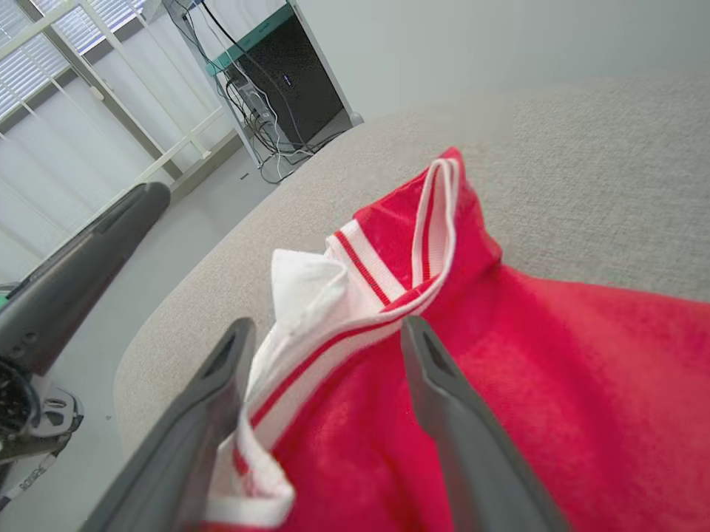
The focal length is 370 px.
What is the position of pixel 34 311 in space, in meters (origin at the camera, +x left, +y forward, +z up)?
(0.107, 0.110, -0.015)

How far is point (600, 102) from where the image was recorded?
27.3 cm

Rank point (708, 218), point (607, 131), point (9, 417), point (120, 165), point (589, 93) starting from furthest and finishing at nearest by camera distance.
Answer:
point (120, 165) > point (589, 93) > point (607, 131) > point (708, 218) > point (9, 417)

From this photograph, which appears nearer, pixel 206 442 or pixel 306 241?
pixel 206 442

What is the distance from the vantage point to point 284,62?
1483 millimetres

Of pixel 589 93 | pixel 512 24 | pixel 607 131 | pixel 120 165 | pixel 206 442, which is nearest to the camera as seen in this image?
pixel 206 442

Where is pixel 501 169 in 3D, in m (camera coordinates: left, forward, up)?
(-0.100, 0.267, 0.066)

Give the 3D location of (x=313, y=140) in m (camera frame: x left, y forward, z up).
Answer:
(0.196, 1.685, 0.568)

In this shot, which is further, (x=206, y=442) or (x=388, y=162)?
(x=388, y=162)

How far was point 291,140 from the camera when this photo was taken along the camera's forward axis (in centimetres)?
166.7

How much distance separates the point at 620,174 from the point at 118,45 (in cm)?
264.7

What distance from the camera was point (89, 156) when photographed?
6.826 ft

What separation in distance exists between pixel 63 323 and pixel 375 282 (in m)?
0.116

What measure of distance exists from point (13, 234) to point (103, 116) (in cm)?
87.3

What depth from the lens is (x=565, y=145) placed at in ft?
0.826

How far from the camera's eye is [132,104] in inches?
85.21

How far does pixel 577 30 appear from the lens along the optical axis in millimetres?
544

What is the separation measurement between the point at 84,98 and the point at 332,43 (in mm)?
1917

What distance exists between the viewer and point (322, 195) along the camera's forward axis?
0.411 m

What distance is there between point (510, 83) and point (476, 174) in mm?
478

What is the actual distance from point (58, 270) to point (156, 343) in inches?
11.84

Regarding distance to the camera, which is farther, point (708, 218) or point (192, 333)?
point (192, 333)

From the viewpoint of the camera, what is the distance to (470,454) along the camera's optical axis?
2.62 inches
